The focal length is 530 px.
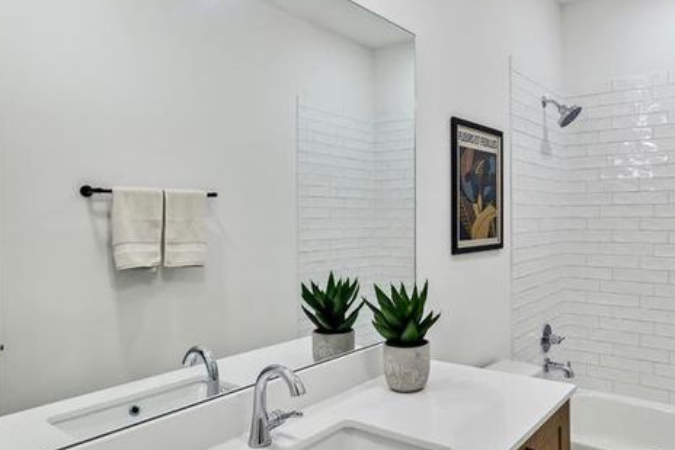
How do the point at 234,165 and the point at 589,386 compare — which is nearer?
the point at 234,165

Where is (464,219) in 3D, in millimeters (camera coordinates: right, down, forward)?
(563, -26, 2211)

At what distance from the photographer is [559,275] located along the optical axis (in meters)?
3.07

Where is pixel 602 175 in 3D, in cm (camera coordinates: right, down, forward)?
(164, -30, 302)

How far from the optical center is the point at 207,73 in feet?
4.35

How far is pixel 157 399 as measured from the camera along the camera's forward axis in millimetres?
1211

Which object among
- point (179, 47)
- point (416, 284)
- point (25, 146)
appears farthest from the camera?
point (416, 284)

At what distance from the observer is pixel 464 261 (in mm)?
2234

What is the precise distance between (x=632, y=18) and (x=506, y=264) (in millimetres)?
1731

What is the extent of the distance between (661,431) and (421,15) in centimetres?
241

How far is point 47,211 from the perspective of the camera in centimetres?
104

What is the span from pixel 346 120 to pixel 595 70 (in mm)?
2135

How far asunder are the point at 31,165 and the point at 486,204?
1.80 m

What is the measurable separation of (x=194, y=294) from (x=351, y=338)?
60 cm

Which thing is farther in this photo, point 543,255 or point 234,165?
point 543,255

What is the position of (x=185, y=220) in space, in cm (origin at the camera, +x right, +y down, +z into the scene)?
(-33, -1, 126)

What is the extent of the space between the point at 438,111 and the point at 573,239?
161cm

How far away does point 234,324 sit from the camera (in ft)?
4.55

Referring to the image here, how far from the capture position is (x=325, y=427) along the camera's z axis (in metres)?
1.35

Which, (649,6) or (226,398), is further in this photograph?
(649,6)

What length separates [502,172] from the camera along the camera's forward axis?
2.49m

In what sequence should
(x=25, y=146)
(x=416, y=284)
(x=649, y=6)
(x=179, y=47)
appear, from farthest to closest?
(x=649, y=6) → (x=416, y=284) → (x=179, y=47) → (x=25, y=146)

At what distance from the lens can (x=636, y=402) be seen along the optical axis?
8.74ft
